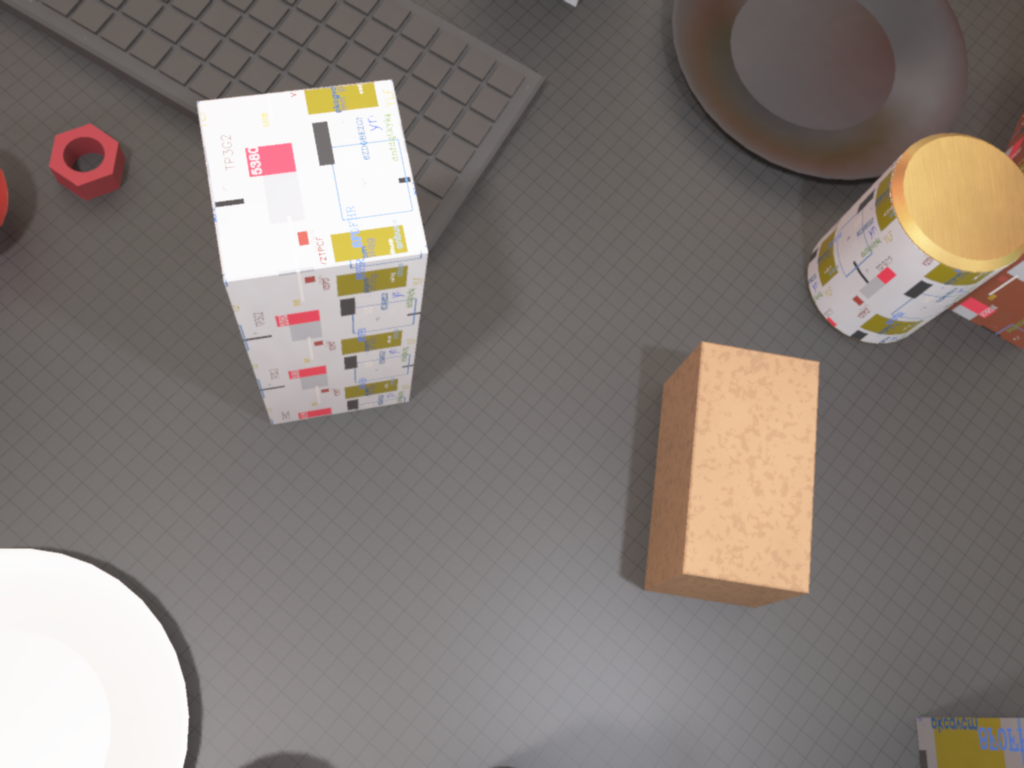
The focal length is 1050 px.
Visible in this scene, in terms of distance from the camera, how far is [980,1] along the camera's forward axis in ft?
2.233

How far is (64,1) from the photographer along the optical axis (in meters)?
0.576

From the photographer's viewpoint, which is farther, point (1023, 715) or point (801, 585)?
point (1023, 715)

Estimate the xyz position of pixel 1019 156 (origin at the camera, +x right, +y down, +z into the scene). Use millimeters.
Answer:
(296, -133, 615)

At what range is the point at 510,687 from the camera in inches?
20.28

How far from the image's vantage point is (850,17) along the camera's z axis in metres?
0.658

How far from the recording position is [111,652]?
487mm

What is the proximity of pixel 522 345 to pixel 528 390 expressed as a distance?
1.00 inches

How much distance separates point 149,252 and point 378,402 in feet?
0.485

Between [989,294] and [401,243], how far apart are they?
36.6cm

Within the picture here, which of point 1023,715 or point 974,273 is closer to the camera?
point 974,273

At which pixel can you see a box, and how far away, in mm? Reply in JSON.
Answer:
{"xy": [319, 243], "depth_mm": 368}

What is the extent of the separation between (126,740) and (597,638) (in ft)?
0.743

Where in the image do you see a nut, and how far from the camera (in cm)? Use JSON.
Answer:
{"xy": [83, 145], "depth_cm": 56.1}

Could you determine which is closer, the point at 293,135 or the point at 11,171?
the point at 293,135

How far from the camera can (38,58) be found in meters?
0.583

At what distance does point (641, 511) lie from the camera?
55.0 cm

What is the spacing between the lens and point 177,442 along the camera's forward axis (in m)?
0.530

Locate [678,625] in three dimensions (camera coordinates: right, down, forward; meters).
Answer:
(0.085, 0.123, 0.535)
